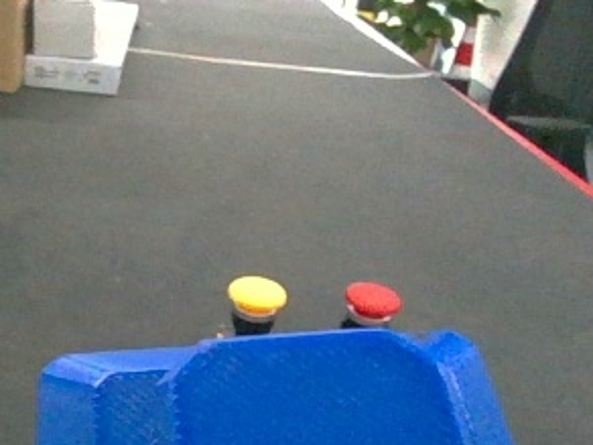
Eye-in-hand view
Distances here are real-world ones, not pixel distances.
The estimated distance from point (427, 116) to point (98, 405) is 1.326 m.
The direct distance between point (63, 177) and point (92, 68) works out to 0.350 m.
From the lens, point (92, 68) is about 1.191 m away.
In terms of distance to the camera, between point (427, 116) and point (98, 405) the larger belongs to point (427, 116).
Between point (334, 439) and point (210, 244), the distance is 0.731 m.
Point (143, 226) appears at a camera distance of 0.806 m.
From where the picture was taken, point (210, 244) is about 0.796 m away.
